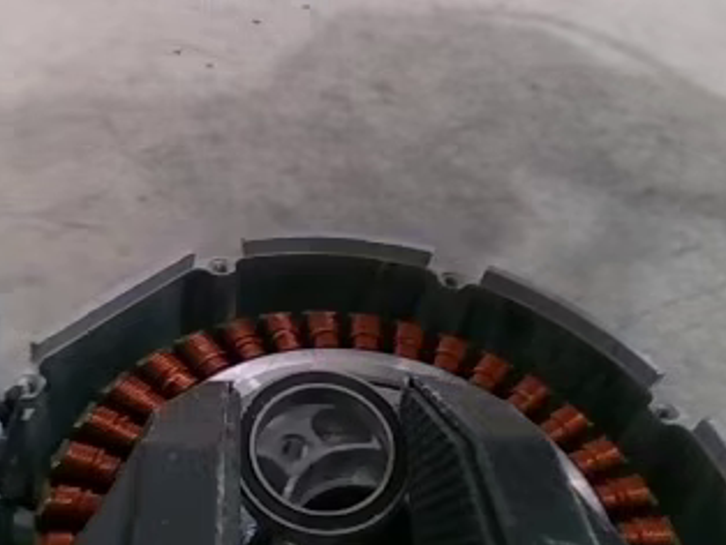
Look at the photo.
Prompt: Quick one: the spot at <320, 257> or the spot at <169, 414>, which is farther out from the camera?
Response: The spot at <320, 257>

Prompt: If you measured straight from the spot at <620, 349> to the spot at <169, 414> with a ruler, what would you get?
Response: ~0.063 meters

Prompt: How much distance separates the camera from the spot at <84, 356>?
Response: ~0.111 meters

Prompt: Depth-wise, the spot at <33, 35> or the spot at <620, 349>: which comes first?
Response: The spot at <620, 349>

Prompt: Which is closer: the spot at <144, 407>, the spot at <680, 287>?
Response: The spot at <144, 407>

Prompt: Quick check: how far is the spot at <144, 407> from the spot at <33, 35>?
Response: ~0.129 meters

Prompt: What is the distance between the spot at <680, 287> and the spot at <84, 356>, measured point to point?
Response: ~0.122 meters

